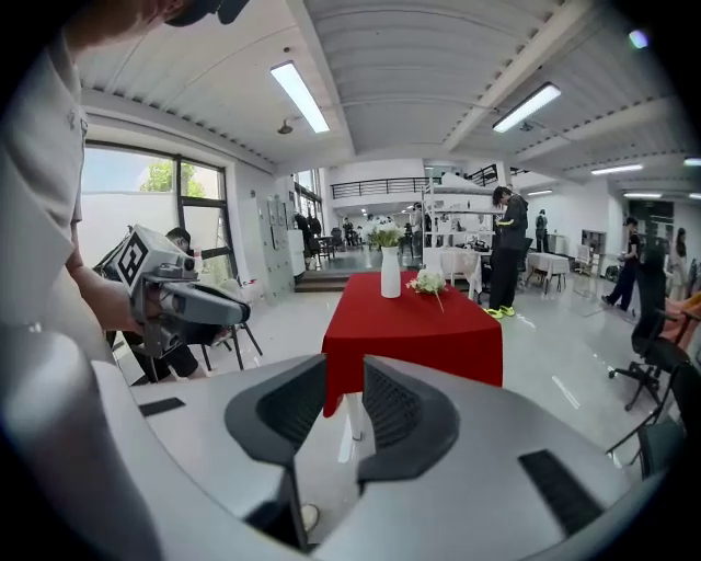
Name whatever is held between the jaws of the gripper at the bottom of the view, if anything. Nothing, the jaws are empty
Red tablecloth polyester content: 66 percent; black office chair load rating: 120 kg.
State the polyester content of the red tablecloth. The red tablecloth's polyester content is 66 percent.
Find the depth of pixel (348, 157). Close to 9.9 feet.
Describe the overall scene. This is a bright, open indoor workspace with white walls, a glossy pale floor and long ceiling lights. A table with a red cloth stands in the middle, with flowers on it, and several people are around the room. At the left, a person holds a gray device with a black-and-white marker on it.
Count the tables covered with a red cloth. One
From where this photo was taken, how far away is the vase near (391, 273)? 2.4 feet, roughly.
